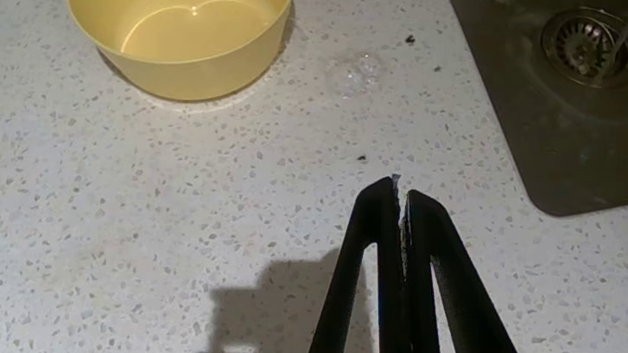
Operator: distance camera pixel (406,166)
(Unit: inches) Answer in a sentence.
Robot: I'd estimate 12.3 inches.
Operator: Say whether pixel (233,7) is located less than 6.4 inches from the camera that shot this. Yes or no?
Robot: no
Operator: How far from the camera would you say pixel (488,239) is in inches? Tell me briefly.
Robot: Estimated at 11.5 inches.
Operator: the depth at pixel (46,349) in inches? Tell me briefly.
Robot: 10.2 inches or so.
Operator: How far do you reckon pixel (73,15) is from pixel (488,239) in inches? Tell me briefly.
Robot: Approximately 9.7 inches.
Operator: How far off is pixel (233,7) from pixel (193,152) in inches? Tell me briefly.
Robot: Estimated: 4.4 inches.
